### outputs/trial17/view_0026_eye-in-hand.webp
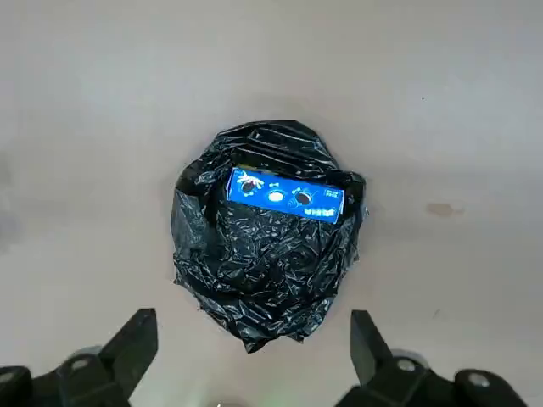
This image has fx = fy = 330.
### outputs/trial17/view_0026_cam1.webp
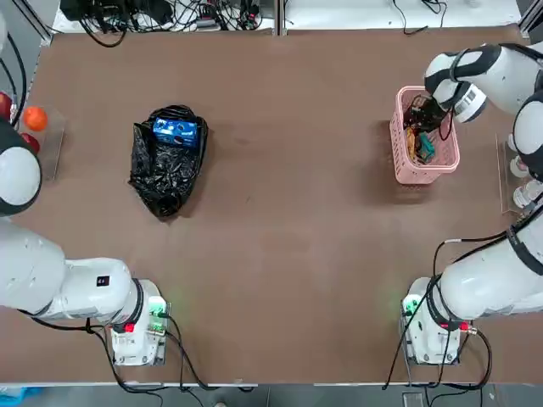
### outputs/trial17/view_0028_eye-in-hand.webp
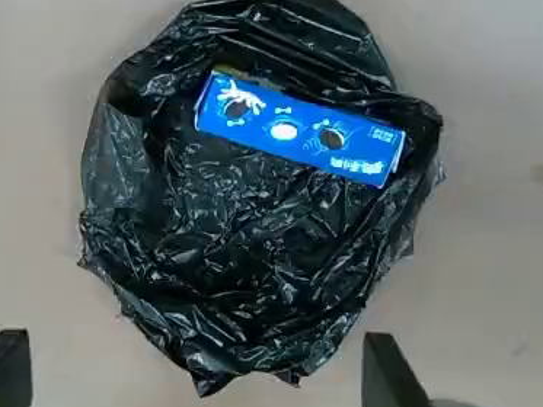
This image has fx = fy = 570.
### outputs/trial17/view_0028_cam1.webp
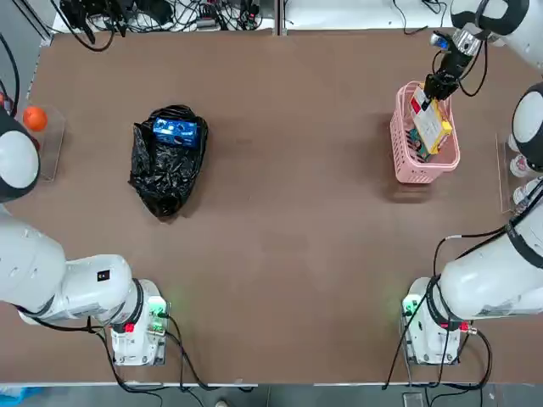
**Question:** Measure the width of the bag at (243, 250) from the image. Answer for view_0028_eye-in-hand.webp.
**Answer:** approximately 34.1 centimeters

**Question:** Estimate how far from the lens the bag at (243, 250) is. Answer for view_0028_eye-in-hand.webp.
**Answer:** approximately 57.7 centimeters

